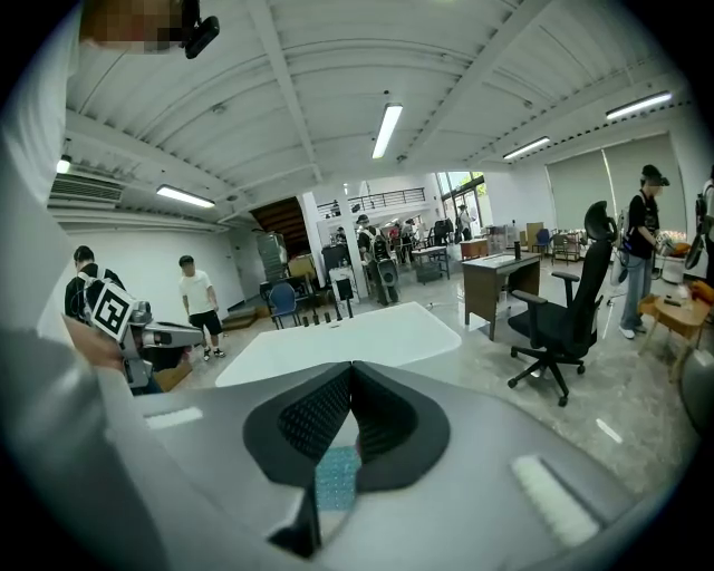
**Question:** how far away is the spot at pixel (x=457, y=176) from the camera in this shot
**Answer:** approx. 454.3 cm

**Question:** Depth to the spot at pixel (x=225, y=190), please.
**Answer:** approx. 246.3 cm

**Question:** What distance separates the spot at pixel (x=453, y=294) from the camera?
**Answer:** approx. 274.0 cm

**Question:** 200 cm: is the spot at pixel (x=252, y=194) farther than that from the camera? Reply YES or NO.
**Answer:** YES

